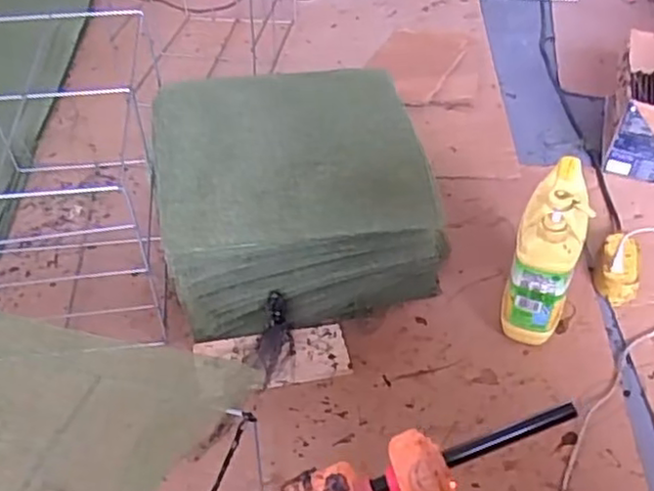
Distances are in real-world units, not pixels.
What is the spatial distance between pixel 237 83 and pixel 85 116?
1.531 ft

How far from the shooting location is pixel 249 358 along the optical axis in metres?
0.853

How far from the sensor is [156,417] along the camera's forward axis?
18.93 inches

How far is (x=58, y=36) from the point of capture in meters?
1.312

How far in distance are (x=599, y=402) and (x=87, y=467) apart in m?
0.623

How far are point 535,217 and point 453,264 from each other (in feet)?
0.695

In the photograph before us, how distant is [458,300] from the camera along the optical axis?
3.133 ft

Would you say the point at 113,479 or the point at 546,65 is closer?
the point at 113,479

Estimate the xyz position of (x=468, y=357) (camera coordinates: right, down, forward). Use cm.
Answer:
(18.7, 14.8, 87.6)

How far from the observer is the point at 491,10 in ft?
5.383

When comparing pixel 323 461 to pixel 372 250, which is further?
pixel 372 250

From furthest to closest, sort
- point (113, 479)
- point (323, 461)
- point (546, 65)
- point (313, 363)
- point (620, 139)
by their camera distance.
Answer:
point (546, 65) > point (620, 139) > point (313, 363) > point (323, 461) > point (113, 479)

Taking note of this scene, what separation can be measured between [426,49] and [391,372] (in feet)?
2.818

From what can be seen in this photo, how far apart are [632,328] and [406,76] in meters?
0.701

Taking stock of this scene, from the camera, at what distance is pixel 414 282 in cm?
95.2

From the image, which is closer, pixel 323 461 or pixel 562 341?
pixel 323 461

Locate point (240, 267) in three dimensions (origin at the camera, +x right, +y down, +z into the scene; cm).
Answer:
(-10.5, 2.7, 82.0)

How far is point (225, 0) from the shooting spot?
5.378 ft

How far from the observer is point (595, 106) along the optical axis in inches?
52.66

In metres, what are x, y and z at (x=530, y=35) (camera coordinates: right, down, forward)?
(0.466, -0.479, 1.548)

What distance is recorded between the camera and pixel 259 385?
0.809 metres

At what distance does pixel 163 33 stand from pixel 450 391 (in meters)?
1.149

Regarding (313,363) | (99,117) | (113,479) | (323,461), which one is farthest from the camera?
(99,117)
